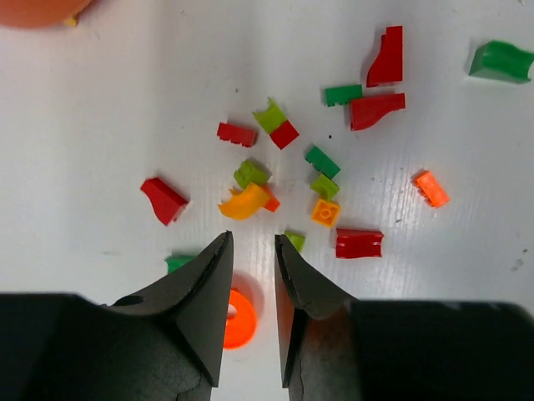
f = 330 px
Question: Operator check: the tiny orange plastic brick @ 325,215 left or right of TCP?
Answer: right

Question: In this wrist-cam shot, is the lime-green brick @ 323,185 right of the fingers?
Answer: yes

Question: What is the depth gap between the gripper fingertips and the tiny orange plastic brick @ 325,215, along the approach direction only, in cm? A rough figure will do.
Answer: roughly 5 cm

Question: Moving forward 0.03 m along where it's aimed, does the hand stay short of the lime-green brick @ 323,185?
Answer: yes

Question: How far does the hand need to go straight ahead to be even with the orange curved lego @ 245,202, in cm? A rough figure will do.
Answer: roughly 6 cm

